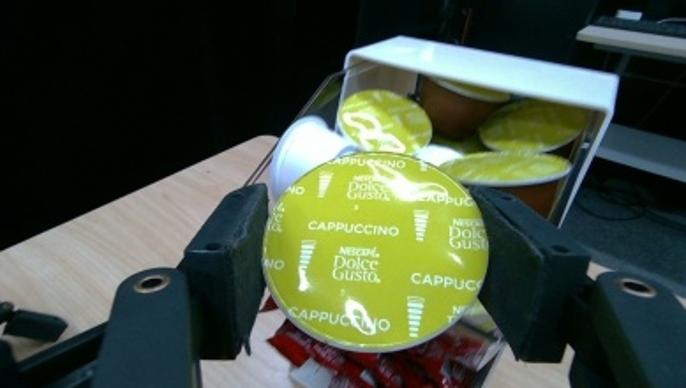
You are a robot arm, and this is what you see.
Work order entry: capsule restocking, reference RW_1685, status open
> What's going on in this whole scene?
A black gripper is holding a coffee capsule with a shiny yellow-green lid up to the camera. Behind it, a white-framed container holds more capsules, and some red packets lie below. It all sits on a light wooden table, with a dark background and a pale shelf or desk off to the right.
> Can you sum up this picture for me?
A black two-fingered gripper holds a Nescafé Dolce Gusto cappuccino capsule in front of an open white-framed container with more capsules in it.
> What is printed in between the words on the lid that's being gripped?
Small white tall-glass shapes
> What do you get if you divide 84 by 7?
84 divided by 7 is 12.
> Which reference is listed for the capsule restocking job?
The reference listed is RW_1685.
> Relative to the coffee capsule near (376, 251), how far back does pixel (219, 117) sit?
123.3 cm.
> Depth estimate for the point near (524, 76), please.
20.3 cm.
